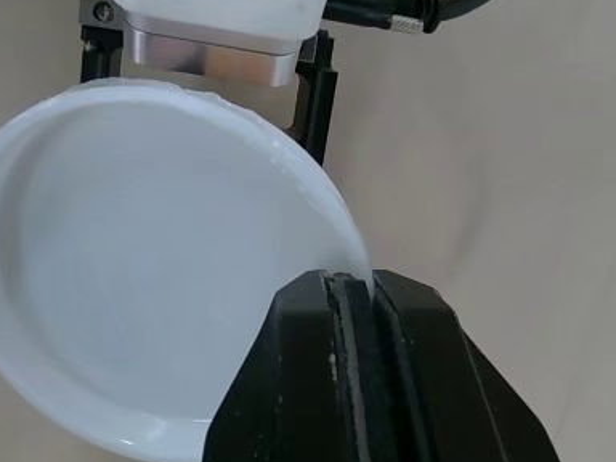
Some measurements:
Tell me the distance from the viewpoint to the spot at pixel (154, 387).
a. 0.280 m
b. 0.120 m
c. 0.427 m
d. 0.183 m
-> b
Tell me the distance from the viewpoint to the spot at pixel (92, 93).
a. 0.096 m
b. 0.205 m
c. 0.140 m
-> a
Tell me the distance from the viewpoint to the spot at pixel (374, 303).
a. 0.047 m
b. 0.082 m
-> b
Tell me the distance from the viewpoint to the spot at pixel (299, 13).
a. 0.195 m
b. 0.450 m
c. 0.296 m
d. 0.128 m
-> d
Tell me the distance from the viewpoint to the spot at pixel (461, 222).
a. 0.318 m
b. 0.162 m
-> a
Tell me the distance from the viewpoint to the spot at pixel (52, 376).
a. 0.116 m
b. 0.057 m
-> a
